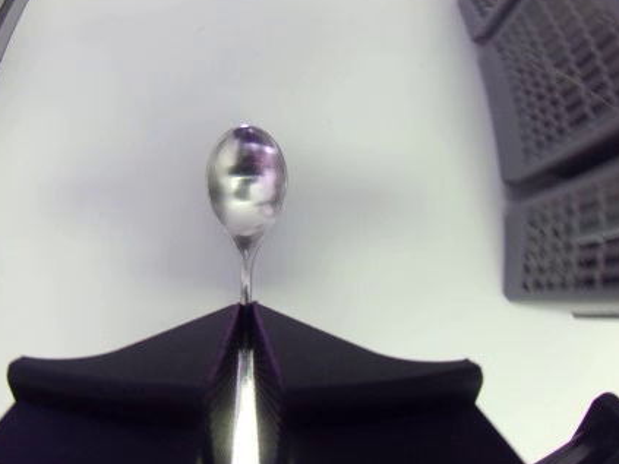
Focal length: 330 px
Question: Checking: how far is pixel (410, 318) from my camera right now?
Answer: 14.3 cm

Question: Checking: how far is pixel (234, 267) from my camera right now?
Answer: 13.6 cm

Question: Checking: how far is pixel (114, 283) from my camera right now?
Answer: 12.6 cm

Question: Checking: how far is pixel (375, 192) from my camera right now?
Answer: 15.0 cm

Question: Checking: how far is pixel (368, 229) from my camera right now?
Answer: 14.6 cm

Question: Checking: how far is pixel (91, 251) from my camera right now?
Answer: 12.7 cm

